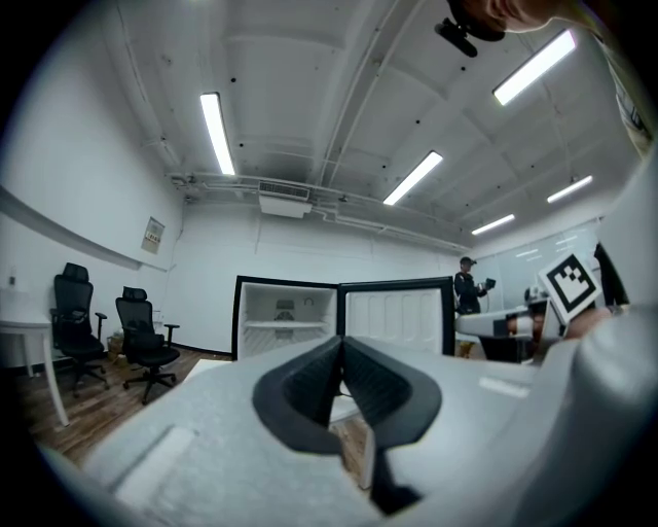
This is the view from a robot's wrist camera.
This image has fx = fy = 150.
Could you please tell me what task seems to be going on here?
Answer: A gripper appears to be in use near a small open fridge, though the exact task isn't clear.
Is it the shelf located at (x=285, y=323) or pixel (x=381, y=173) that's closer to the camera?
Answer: The shelf located at (x=285, y=323)
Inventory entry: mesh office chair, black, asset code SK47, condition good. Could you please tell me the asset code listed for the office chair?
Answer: The asset code listed for the office chair is SK47.
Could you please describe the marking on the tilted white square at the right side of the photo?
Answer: A black-and-white fiducial marker pattern
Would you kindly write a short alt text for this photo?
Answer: Fisheye view past a black two-fingered gripper towards an open fridge in a white room with office chairs.
